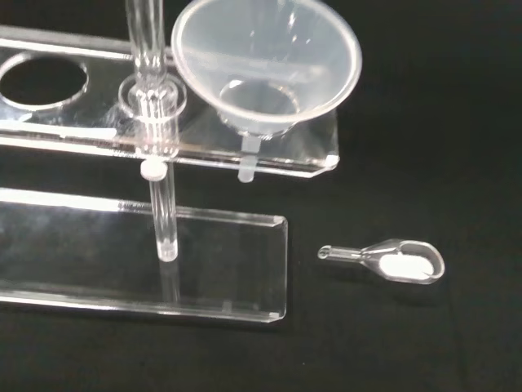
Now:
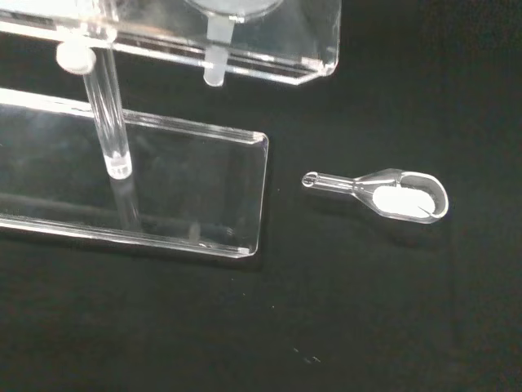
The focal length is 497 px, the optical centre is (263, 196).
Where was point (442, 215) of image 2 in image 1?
[439, 276]
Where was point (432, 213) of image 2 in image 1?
[431, 275]
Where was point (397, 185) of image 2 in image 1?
[398, 253]
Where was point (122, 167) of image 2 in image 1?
[170, 252]
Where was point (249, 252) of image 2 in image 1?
[279, 316]
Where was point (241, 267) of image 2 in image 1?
[273, 329]
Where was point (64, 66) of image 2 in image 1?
[145, 176]
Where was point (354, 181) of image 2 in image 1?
[361, 251]
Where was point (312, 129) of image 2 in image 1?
[323, 210]
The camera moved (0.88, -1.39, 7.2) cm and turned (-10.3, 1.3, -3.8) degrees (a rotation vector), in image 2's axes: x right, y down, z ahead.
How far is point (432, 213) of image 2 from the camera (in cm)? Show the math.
Same point in image 1: (431, 275)
Lens distortion: small
With the camera's turn undone = (431, 275) rotated by (10.3, -1.3, 3.8) degrees = (414, 195)
Shift in x = 414 - 432 = -18 px
Pixels from centre = 414 - 263 = 151 px
Depth = (focal length × move right - pixels from centre × move ahead) / shift = (497 × 0.88 - 151 × 7.2) / (-18) = (437.36 - 1087.2) / (-18) = -649.84 / (-18) = 36.1 cm
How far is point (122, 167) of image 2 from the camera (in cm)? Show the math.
Same point in image 1: (170, 252)
Lens distortion: small
With the camera's turn undone = (170, 252) rotated by (10.3, -1.3, 3.8) degrees = (158, 156)
Shift in x = 158 - 122 = 36 px
Pixels from centre = 158 - 263 = -105 px
Depth = (focal length × move right - pixels from centre × move ahead) / shift = (497 × 0.88 - (-105) × 7.2) / 36 = (437.36 - (-756)) / 36 = 1193.36 / 36 = 33.1 cm
